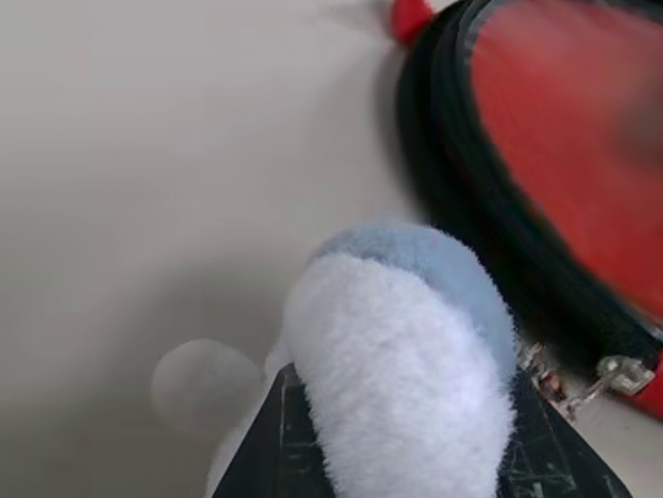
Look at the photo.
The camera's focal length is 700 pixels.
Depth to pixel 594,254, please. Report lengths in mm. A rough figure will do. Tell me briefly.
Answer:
It's 174 millimeters away.
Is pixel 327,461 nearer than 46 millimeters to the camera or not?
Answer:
no
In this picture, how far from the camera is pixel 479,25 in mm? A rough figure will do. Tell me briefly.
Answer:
Estimated at 214 millimeters.
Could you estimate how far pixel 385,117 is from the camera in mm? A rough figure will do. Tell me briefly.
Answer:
Maybe 208 millimeters.
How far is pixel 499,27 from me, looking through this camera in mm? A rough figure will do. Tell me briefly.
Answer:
I'd estimate 219 millimeters.
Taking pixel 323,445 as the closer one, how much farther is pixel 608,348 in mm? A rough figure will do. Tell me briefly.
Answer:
Pixel 608,348 sits 93 millimeters further back.
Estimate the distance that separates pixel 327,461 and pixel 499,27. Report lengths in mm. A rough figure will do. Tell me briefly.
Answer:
Looks like 184 millimeters.
